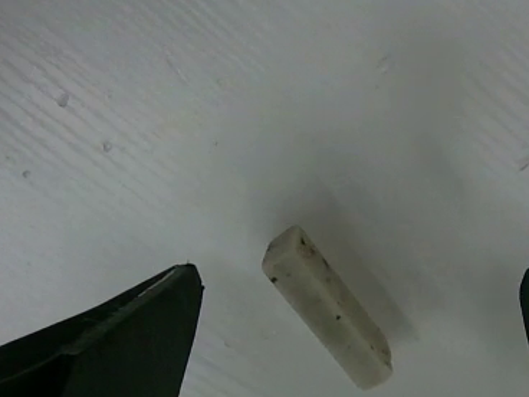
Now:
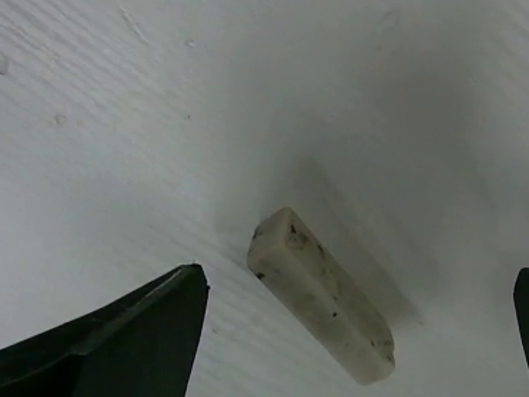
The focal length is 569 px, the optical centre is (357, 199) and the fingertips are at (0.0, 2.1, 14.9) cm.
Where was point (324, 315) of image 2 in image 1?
[328, 318]
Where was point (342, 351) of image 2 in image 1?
[345, 354]
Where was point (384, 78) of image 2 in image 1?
[382, 112]
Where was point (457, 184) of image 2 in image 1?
[446, 207]
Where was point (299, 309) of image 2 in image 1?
[306, 312]
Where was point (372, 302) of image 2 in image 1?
[371, 317]
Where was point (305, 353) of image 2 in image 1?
[309, 367]
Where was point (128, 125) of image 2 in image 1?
[164, 151]
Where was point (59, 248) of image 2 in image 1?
[93, 263]
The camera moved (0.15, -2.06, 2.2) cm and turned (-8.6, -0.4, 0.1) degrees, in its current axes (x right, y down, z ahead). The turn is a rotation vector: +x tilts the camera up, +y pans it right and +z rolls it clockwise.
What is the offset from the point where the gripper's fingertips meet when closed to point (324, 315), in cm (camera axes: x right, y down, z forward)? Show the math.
Match in image 1: (328, 318)
Lens distortion: small
Corrected for the turn = (328, 318) rotated by (8.6, 0.4, -0.1) degrees = (333, 231)
Disparity in y = 231 - 315 = -84 px
Pixels from centre = 231 - 199 = 32 px
Depth = (focal length × move down - pixels from centre × move ahead) / disparity = (569 × (-2.06) - 32 × 2.2) / (-84) = (-1172.14 - 70.4) / (-84) = -1242.54 / (-84) = 14.8 cm
Right of the camera = (x - centre x) × depth / focal length = (324 - 357) × 14.8 / 569 = -0.9 cm
Down from the camera = (y - centre y) × depth / focal length = (315 - 199) × 14.8 / 569 = 3.0 cm
From the fingertips = (right, down, depth) - fingertips = (-0.9, 3.0, 14.8) - (0.0, 2.1, 14.9) = (-0.9, 0.9, -0.1) cm
Is that point where the fingertips would close? yes
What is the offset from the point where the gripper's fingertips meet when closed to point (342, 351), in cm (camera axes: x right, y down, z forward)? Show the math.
Match in image 1: (345, 354)
Lens distortion: small
Corrected for the turn = (345, 354) rotated by (8.6, 0.4, -0.1) degrees = (349, 265)
Disparity in y = 265 - 351 = -86 px
Pixels from centre = 265 - 199 = 66 px
Depth = (focal length × move down - pixels from centre × move ahead) / disparity = (569 × (-2.06) - 66 × 2.2) / (-86) = (-1172.14 - 145.2) / (-86) = -1317.34 / (-86) = 15.3 cm
Right of the camera = (x - centre x) × depth / focal length = (342 - 357) × 15.3 / 569 = -0.4 cm
Down from the camera = (y - centre y) × depth / focal length = (351 - 199) × 15.3 / 569 = 4.1 cm
From the fingertips = (right, down, depth) - fingertips = (-0.4, 4.1, 15.3) - (0.0, 2.1, 14.9) = (-0.4, 2.0, 0.4) cm
Is that point where the fingertips would close? maybe
